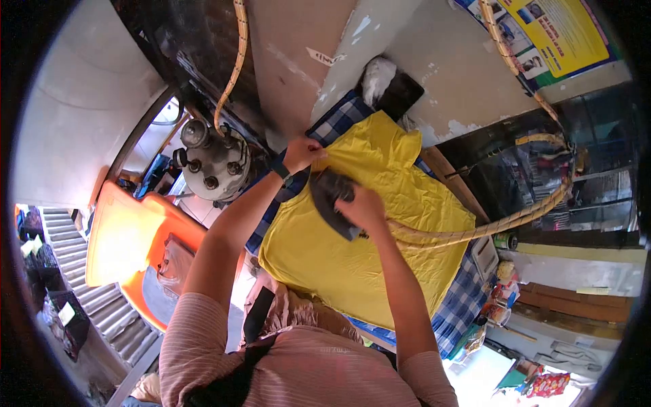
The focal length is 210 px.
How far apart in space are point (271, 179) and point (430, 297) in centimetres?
61.6

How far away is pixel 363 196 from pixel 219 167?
0.56 m

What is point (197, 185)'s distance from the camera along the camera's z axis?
2.113 feet

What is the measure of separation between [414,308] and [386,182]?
0.35 m

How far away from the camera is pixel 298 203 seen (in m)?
0.52

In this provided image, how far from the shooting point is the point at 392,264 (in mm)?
363

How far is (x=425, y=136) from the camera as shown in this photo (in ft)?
1.93

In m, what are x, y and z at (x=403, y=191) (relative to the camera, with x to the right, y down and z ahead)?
(0.199, -0.016, 0.587)

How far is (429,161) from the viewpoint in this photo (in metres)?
0.67

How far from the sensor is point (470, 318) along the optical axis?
654mm

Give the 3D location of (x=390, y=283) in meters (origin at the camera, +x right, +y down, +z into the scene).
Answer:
(0.106, 0.165, 0.363)

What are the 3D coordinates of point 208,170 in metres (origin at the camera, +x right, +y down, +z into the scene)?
(-0.465, -0.098, 0.668)

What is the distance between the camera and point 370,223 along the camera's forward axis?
0.40 m

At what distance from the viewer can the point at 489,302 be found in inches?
26.50

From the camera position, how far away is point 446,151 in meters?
0.66

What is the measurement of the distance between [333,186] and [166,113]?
144.4cm

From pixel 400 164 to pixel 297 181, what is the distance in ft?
0.97
